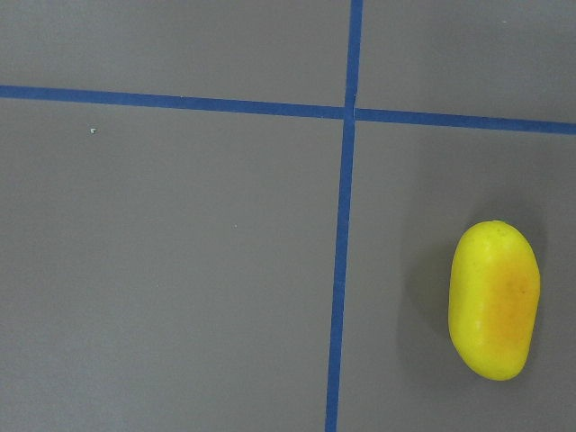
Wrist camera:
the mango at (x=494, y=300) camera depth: 29.3 centimeters
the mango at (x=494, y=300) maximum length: 11.3 centimeters
